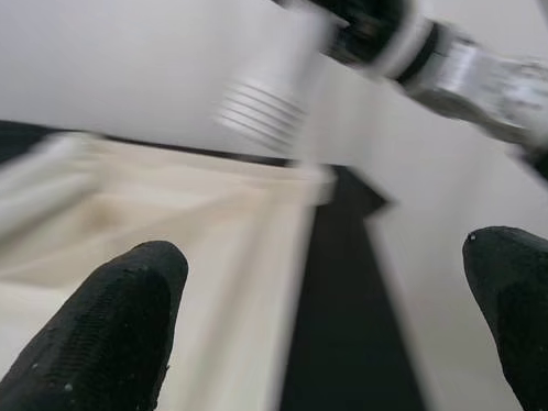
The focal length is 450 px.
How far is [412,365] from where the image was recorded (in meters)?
0.347

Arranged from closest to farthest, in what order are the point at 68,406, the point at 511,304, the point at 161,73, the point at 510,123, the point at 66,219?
the point at 68,406 → the point at 511,304 → the point at 510,123 → the point at 66,219 → the point at 161,73

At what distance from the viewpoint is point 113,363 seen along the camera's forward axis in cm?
6.7

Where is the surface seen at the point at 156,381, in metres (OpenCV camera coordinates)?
(-0.021, 0.032, 0.082)

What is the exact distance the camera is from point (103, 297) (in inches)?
2.88

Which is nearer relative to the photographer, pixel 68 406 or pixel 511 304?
pixel 68 406

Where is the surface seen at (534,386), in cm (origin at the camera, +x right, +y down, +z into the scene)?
(4.5, 3.1, 7.3)

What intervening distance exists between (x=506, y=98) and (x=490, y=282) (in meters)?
0.229

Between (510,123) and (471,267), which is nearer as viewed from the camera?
(471,267)

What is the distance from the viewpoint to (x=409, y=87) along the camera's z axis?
0.961ft

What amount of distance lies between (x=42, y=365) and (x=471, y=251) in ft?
0.286

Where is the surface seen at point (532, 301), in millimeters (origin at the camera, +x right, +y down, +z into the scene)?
(45, 17, 75)

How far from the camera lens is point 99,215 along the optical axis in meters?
0.494

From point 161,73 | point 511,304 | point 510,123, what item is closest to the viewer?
point 511,304

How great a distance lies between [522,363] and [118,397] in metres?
0.068

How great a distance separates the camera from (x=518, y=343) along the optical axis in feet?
0.256

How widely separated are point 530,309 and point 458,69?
240 millimetres

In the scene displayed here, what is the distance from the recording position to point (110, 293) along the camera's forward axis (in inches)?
2.93

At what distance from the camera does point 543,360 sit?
0.071 meters

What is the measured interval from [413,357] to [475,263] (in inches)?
11.32

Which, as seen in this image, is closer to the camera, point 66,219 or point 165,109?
point 66,219

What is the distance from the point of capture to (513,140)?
29.3 cm
